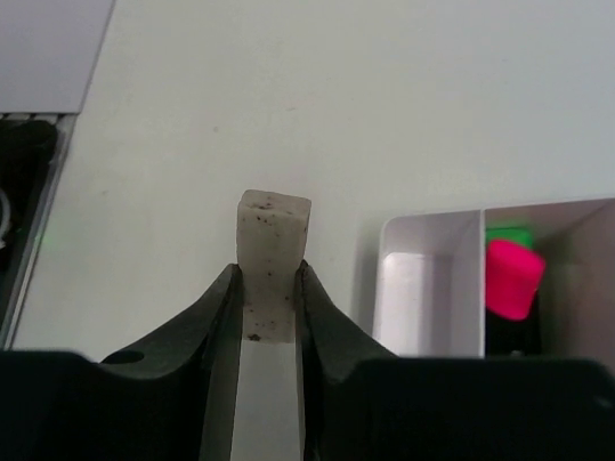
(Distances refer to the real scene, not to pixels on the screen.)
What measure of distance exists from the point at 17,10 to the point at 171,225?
1.012 feet

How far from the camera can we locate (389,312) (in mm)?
297

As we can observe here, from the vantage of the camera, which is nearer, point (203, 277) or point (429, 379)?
point (429, 379)

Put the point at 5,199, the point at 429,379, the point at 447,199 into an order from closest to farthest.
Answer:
the point at 429,379, the point at 447,199, the point at 5,199

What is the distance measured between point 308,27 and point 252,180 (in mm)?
147

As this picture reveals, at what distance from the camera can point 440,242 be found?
27.3 cm

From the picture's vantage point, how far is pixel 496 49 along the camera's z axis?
0.35 m

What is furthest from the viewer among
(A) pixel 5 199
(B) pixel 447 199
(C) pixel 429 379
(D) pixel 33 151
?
(D) pixel 33 151

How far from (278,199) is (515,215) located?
13.9 cm

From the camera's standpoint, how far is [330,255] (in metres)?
0.32

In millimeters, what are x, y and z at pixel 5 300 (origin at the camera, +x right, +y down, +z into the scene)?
(-236, 55, 337)

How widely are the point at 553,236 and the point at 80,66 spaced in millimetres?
409

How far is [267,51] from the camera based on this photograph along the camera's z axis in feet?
1.25

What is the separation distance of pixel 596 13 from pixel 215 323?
1.291 ft

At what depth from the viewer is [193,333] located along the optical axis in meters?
0.09

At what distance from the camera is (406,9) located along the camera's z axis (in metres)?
0.37

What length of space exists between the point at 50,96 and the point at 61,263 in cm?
16.3

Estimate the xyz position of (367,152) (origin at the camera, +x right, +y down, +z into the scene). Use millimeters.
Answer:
(45, -59, 338)

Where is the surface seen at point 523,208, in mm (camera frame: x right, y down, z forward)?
(101, -10, 212)

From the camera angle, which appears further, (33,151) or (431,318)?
(33,151)

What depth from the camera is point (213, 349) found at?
8.2 centimetres

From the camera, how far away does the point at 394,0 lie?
1.237 ft

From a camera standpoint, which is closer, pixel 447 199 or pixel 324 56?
pixel 447 199
